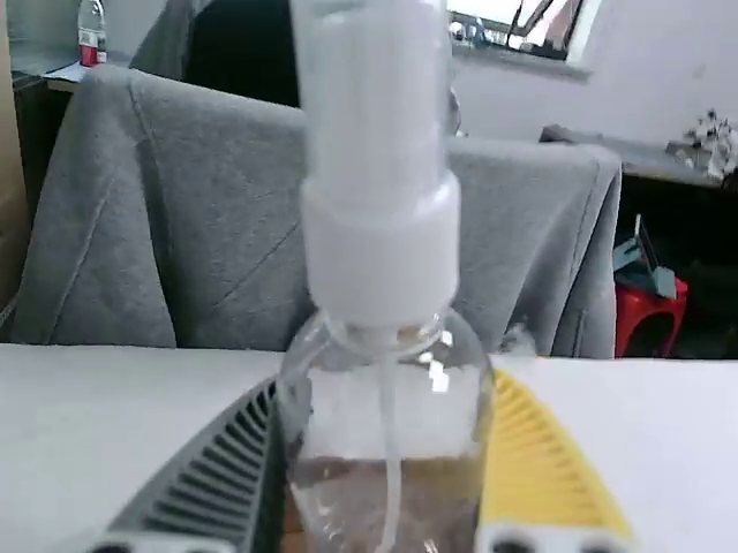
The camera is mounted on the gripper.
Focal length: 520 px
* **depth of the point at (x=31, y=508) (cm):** 27.8
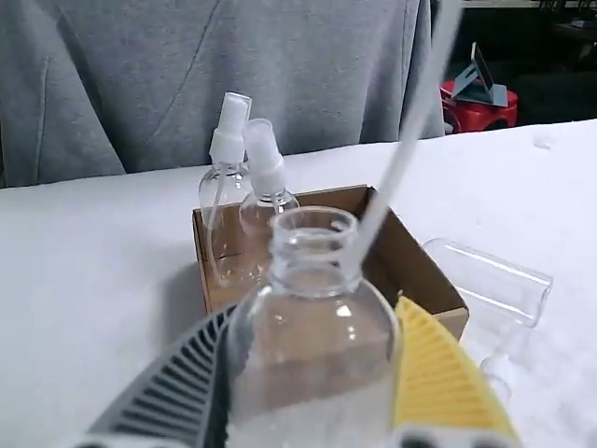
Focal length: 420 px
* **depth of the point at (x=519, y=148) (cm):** 54.5
